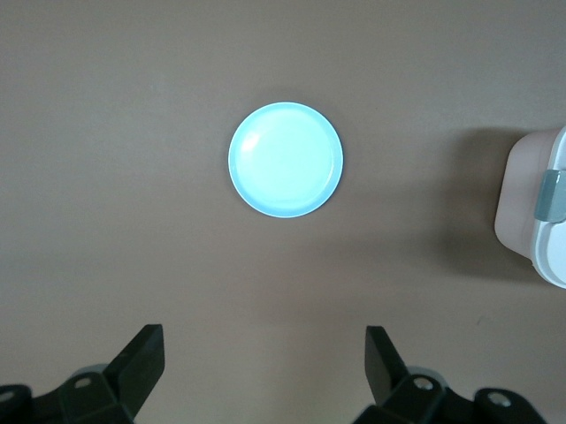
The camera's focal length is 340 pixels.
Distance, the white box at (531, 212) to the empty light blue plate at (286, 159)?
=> Just about 364 millimeters.
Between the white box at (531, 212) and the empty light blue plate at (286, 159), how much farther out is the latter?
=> 103 millimeters farther.
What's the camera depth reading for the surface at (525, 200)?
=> 486 millimeters, roughly.
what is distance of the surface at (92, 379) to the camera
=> Depth: 107 millimeters.
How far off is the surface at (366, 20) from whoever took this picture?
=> I'd say 537 millimeters.
